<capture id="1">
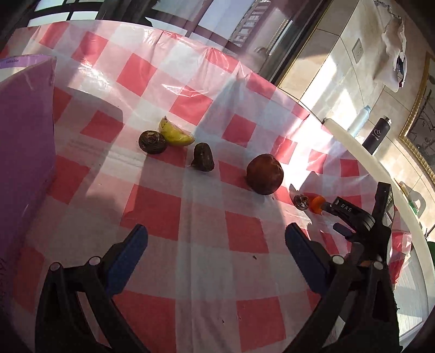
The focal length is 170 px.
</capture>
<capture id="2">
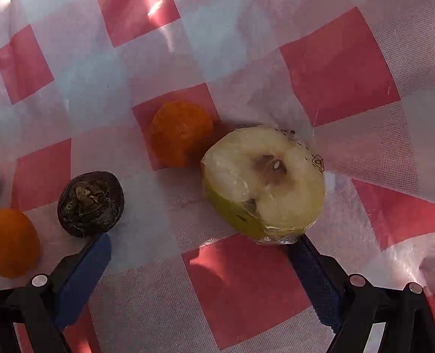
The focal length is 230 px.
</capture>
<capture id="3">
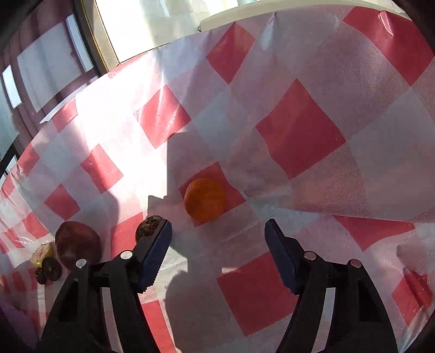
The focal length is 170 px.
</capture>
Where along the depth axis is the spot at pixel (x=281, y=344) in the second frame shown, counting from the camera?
About 89mm.

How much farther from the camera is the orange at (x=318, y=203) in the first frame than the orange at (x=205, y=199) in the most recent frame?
185mm.

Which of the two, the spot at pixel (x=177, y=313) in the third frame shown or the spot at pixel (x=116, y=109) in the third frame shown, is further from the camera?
The spot at pixel (x=116, y=109) in the third frame shown.

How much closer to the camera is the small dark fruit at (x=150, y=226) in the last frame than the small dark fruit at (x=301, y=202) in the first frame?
156mm.

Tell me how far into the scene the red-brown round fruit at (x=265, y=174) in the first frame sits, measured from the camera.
About 250mm.

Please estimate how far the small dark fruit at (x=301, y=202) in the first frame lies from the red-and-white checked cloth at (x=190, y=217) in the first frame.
About 232mm.

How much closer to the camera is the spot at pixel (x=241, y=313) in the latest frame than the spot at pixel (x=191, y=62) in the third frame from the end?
123mm.

